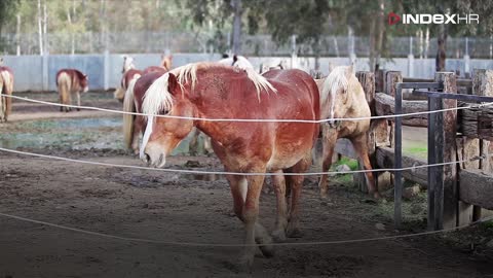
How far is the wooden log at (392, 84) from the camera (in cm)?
988.3
